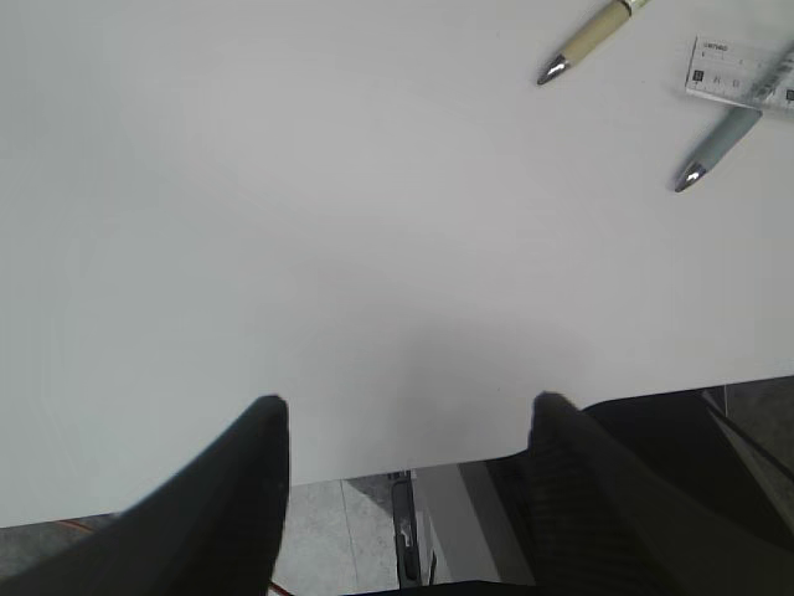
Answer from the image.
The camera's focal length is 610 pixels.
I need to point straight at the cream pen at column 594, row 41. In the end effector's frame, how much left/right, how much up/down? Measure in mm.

95 to the right, 73 up

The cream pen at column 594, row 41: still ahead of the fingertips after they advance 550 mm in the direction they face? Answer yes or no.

no

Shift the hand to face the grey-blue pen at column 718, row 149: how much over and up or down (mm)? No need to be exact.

162 to the right, 21 up

